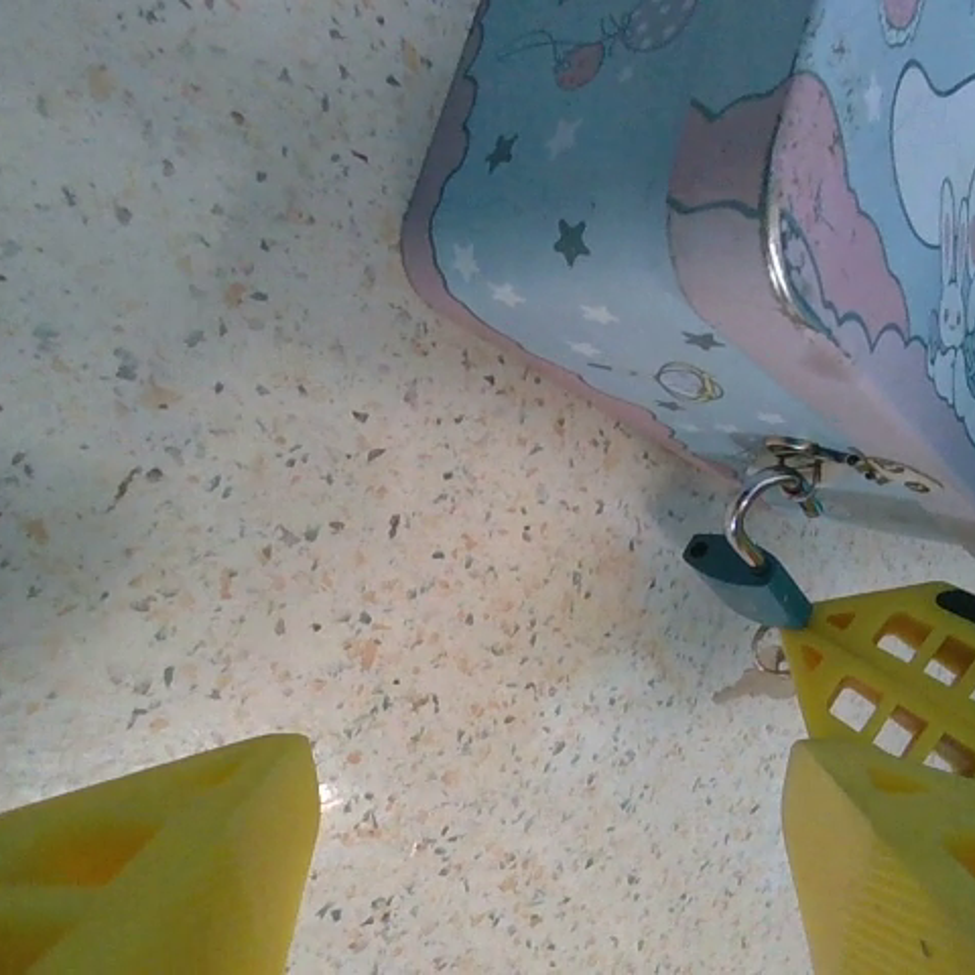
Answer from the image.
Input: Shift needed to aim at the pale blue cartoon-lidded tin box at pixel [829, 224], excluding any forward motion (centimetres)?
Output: 3.5 to the right, 5.7 up
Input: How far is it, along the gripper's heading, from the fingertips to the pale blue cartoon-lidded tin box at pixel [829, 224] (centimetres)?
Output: 3.9
